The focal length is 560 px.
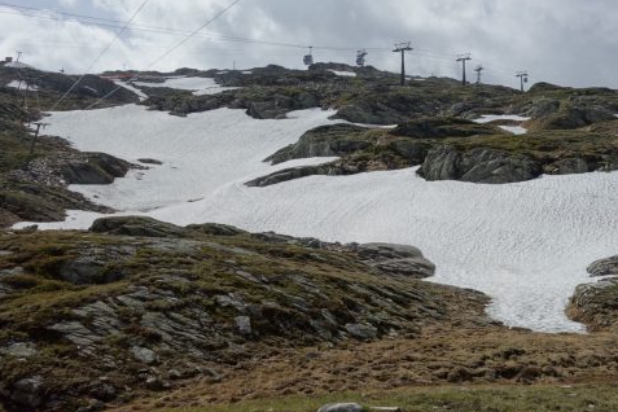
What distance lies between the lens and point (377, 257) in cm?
5910

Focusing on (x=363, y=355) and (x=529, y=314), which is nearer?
(x=363, y=355)

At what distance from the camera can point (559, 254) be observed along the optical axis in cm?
5656

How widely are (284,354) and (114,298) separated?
922 centimetres

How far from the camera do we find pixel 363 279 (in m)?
43.5

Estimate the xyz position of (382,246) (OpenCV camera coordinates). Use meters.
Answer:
(8.20, 4.53, 61.21)

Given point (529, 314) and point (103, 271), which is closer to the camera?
point (103, 271)

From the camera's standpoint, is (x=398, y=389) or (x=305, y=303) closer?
(x=398, y=389)

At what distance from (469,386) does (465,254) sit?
39.2 m

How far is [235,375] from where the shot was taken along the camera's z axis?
25.3 metres

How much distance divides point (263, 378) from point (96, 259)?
641 inches

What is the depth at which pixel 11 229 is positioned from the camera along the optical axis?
211 feet

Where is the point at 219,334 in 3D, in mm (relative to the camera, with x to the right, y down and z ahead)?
(-4442, 6552, 28917)

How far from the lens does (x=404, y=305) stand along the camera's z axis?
39879 mm

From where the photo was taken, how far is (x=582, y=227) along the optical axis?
62.3 m

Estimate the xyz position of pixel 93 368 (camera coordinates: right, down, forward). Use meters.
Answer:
(-8.71, 6.69, 23.90)

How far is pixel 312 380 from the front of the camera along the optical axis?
77.5 feet

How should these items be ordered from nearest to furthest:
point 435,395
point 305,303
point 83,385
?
point 435,395, point 83,385, point 305,303

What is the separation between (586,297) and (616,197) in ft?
113

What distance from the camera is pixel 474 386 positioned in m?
22.1

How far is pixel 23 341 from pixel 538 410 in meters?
20.9

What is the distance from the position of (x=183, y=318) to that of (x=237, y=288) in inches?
205

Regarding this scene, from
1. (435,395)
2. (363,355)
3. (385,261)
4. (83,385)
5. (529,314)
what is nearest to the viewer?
(435,395)
